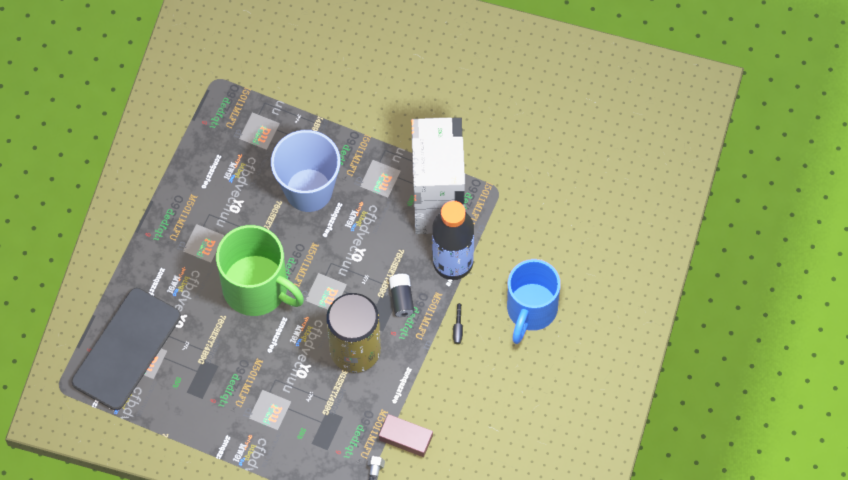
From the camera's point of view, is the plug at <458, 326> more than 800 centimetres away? no
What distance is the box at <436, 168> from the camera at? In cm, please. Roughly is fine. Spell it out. three hundred eighty-two centimetres
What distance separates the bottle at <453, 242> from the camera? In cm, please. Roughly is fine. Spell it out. three hundred eighty-three centimetres
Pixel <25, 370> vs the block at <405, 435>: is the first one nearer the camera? no
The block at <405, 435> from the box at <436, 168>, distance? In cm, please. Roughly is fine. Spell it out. thirty-four centimetres
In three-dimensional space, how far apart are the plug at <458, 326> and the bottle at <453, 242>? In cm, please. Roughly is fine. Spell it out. thirteen centimetres
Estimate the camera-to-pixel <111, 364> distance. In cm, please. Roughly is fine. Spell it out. three hundred eighty-nine centimetres
